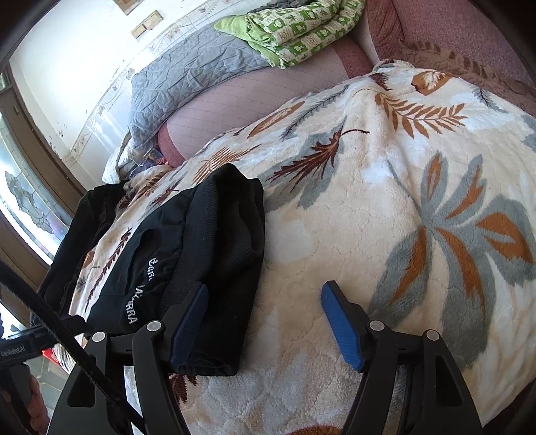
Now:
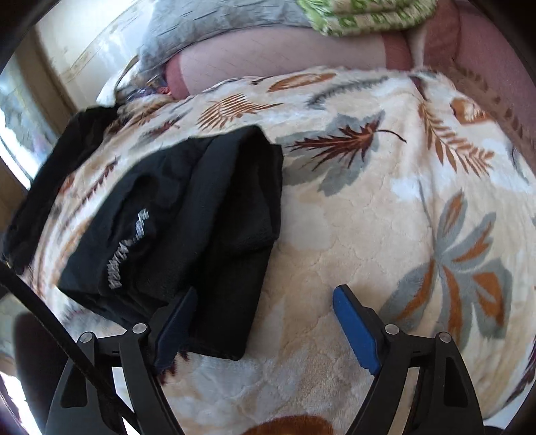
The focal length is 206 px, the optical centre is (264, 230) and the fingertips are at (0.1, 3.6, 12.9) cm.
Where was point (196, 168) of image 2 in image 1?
[189, 212]
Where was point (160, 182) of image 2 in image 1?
[162, 233]
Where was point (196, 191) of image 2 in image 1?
[192, 230]
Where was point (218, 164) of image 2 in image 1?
[202, 204]
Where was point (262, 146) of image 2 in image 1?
[237, 177]
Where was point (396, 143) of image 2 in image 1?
[359, 137]
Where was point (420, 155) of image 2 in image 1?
[385, 137]
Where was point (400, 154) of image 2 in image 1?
[366, 145]
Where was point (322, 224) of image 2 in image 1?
[303, 234]
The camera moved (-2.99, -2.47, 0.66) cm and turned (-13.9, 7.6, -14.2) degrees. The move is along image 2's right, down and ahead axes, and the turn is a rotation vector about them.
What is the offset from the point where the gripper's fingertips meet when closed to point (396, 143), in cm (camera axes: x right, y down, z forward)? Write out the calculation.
Same point in image 1: (359, 137)
Lens distortion: too large to triangulate
Depth ~ 15.7 cm
Right of the camera ~ 12.8 cm
Down from the camera ~ -8.5 cm
Offset = (right, down, depth) - fingertips = (12.8, -8.5, 15.7) - (0.1, 3.6, 12.9) = (12.7, -12.1, 2.8) cm
Between the fingers? no
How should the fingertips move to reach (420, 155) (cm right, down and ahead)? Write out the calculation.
Same point in image 1: (385, 137)
Lens distortion: too large to triangulate
Depth ~ 14.1 cm
Right of the camera ~ 14.5 cm
Down from the camera ~ -6.9 cm
Offset = (right, down, depth) - fingertips = (14.5, -6.9, 14.1) - (0.1, 3.6, 12.9) = (14.4, -10.5, 1.2) cm
Between the fingers? no
